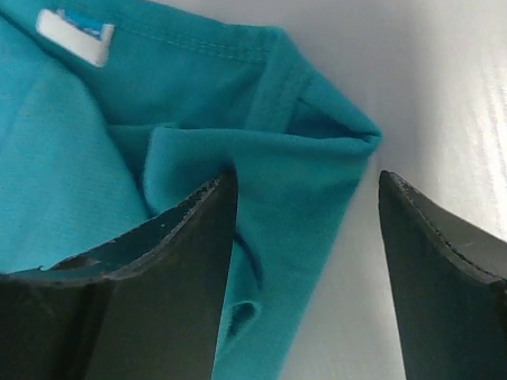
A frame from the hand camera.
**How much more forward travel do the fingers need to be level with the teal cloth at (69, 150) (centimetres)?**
The teal cloth at (69, 150): 1.3 centimetres.

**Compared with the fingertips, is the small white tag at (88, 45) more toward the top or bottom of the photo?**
The small white tag at (88, 45) is closer to the top edge than the fingertips.

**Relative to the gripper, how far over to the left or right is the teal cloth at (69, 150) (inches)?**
Something like 3.4 inches left.

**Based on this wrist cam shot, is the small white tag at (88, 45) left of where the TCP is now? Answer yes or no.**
Yes.

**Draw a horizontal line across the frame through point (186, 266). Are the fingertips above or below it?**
The fingertips appear above point (186, 266) in the frame.

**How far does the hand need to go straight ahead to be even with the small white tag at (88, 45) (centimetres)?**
Still 4.2 centimetres.

